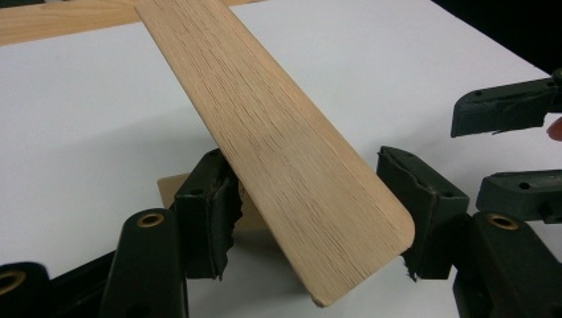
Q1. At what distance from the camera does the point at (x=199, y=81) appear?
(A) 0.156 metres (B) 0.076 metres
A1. B

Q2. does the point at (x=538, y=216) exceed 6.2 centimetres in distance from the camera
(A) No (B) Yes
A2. B

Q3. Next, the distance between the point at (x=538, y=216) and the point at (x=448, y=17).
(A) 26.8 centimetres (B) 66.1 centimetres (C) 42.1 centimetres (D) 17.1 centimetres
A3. C

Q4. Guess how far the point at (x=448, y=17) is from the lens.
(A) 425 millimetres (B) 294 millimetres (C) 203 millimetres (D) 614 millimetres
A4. A

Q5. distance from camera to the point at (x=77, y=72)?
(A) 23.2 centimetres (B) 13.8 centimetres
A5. A

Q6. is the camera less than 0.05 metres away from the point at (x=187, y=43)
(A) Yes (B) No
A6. B

